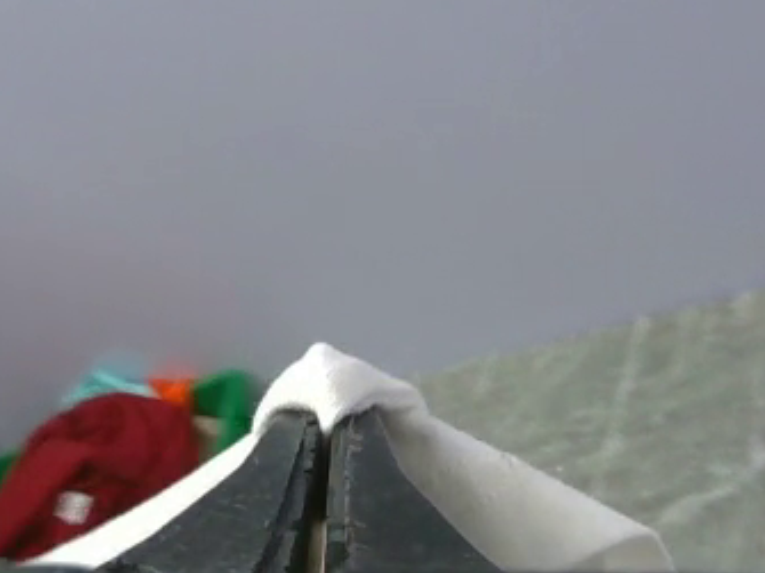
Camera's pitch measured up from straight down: 59°
